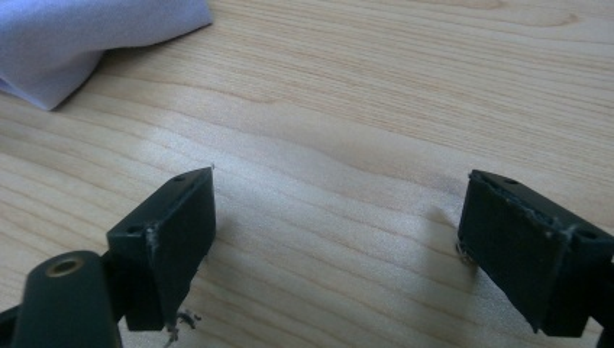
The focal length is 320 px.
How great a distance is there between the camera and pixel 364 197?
0.107m

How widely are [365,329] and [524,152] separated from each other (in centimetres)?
8.6

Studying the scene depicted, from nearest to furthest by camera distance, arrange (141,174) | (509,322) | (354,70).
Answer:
(509,322) → (141,174) → (354,70)

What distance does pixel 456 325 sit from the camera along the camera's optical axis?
89 mm

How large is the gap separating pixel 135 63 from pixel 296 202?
9.7 cm

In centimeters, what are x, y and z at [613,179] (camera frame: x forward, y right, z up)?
(11.0, 10.8, -0.2)

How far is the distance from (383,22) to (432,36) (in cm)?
2.4

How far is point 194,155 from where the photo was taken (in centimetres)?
11.5

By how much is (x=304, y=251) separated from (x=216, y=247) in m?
0.028

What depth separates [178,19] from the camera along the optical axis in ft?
0.446

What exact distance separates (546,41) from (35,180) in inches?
8.57

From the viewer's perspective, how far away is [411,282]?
9.4 centimetres

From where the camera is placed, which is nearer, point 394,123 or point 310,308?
point 310,308

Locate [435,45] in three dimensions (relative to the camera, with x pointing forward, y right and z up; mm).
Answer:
(142, 58, 58)

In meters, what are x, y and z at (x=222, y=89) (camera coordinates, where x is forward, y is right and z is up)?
(0.130, -0.035, 0.035)

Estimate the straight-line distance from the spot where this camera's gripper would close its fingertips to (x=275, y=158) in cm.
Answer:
2.3

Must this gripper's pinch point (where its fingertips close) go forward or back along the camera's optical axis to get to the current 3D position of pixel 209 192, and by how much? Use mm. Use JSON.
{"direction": "back", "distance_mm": 26}

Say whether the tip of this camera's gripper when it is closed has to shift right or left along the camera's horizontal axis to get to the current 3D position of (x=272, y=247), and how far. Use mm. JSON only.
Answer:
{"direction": "left", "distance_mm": 19}

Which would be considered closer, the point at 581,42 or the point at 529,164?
the point at 529,164

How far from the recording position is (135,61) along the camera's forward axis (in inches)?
5.43

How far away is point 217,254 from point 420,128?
8.6 cm

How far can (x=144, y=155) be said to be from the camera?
0.115 m

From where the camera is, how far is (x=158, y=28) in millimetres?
132

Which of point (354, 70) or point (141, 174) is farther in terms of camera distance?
point (354, 70)

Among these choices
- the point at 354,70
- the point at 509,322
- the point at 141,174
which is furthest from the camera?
the point at 354,70

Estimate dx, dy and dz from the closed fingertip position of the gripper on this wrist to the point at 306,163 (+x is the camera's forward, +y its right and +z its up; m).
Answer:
(0.001, -0.009, 0.010)

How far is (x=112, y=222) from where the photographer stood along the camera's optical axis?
103 mm
